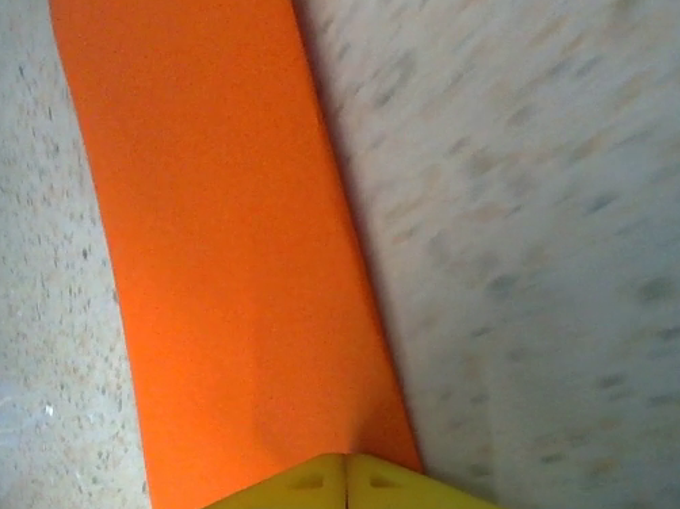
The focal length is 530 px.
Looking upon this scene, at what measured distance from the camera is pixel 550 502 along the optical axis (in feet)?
0.222

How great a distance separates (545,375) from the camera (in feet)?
0.218

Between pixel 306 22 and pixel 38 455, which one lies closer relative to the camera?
pixel 306 22

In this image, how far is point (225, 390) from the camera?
11.7 centimetres

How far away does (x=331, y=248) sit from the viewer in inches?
3.48

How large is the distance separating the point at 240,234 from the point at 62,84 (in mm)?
102

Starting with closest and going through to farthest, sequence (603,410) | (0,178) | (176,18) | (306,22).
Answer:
(603,410) < (306,22) < (176,18) < (0,178)

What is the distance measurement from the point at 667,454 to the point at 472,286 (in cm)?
3.0

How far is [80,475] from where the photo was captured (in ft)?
0.683

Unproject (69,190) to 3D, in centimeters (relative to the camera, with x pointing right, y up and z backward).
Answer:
(-8.8, 2.1, -17.4)

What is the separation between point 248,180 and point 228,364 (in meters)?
0.041

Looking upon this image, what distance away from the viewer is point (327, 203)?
8.8 centimetres

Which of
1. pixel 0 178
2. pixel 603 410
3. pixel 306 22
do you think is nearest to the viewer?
pixel 603 410

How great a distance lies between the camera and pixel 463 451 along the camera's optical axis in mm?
76

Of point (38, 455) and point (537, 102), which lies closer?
point (537, 102)

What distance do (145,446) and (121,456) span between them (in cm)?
2.9

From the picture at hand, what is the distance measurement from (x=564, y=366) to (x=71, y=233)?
0.543 feet

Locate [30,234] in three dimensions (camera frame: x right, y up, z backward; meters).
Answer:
(-0.124, 0.008, -0.212)

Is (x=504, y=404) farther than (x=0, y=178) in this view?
No

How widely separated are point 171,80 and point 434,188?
0.233 ft

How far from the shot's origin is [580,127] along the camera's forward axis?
0.061 m

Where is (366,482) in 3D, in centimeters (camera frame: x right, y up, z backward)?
(0.4, -3.4, -7.7)

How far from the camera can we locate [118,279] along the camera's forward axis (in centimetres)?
15.1
